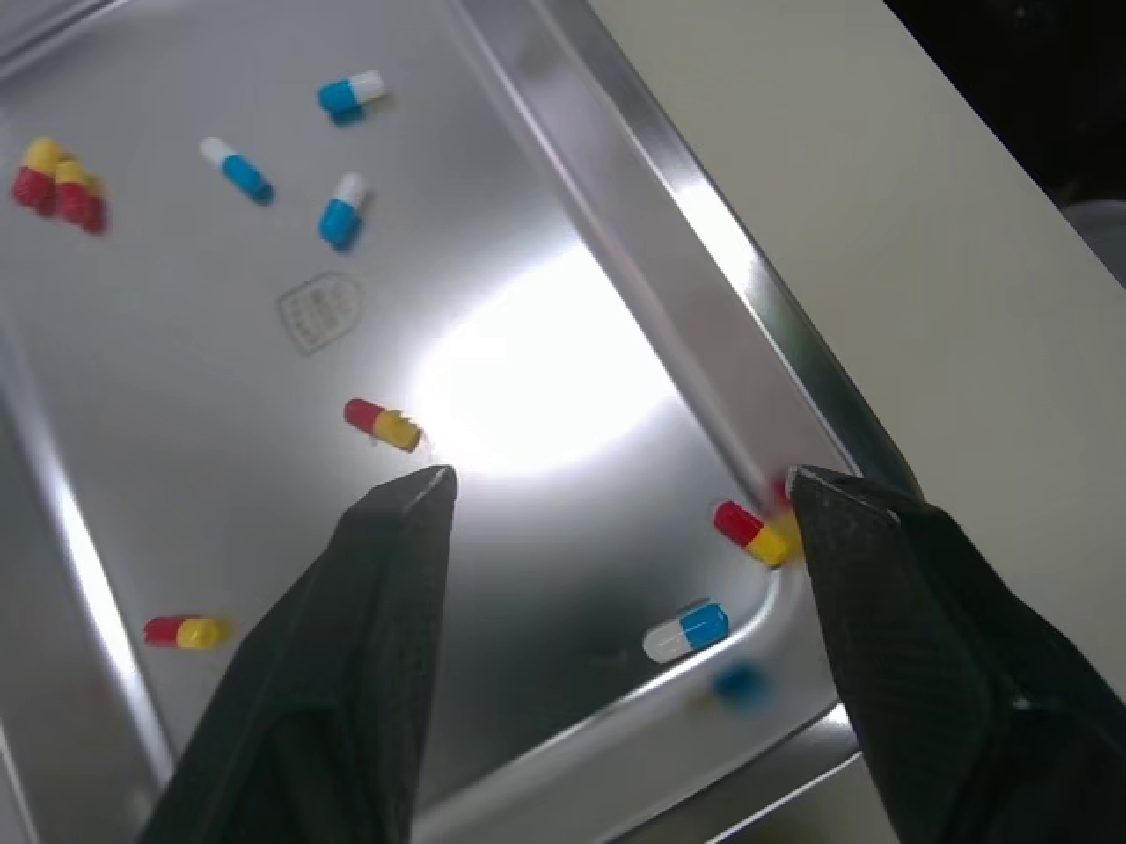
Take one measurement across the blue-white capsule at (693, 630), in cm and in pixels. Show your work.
Actual size: about 2.2 cm
Edges: (646, 654), (726, 614)
Size in the image = sqrt((726 - 646)^2 + (654 - 614)^2) = 89 px
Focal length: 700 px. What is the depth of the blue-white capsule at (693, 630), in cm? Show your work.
Depth = focal length * actual size / size in the image = 700 * 2.2 / 89 = 17.3 cm
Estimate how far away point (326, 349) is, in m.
0.191
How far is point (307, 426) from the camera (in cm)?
18.8
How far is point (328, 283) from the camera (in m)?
0.194
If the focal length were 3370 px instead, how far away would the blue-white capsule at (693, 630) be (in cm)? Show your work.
Depth = focal length * actual size / size in the image = 3370 * 2.2 / 89 = 83.3 cm
